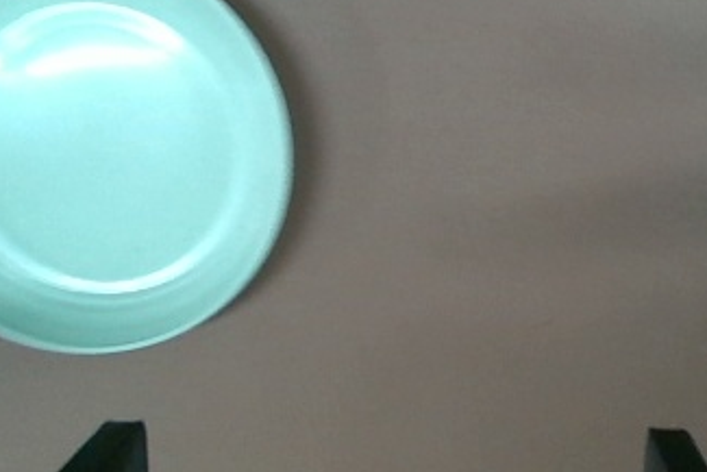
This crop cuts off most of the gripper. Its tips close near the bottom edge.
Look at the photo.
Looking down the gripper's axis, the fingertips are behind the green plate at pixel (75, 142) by 0.255 meters.
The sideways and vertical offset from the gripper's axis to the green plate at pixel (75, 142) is 0.175 meters to the left and 0.044 meters up.
